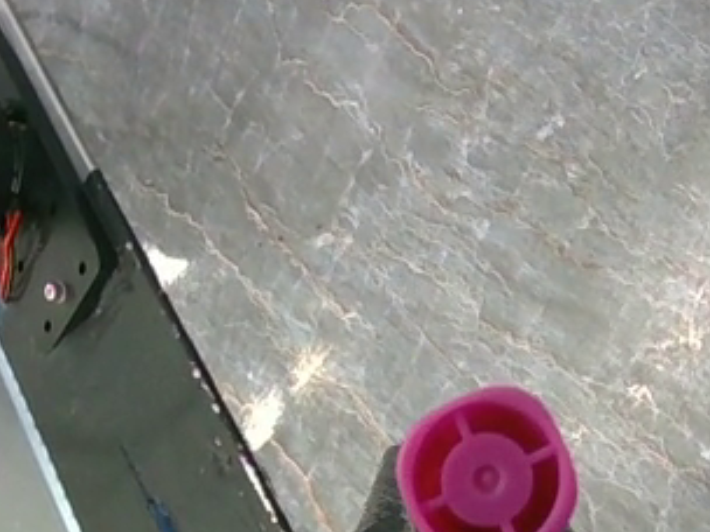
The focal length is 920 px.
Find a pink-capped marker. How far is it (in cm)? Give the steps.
Position in the image: (489, 481)
Opposite edges: (407, 507), (576, 480)
Apparent size = √((576 − 407)² + (507 − 480)²) = 171 px
Real size ≈ 1.7 cm
Depth = focal length × real size ÷ apparent size = 920 × 1.7 ÷ 171 = 9.1 cm
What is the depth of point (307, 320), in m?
0.34
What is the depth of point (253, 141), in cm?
36.3
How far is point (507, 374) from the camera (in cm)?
29.1
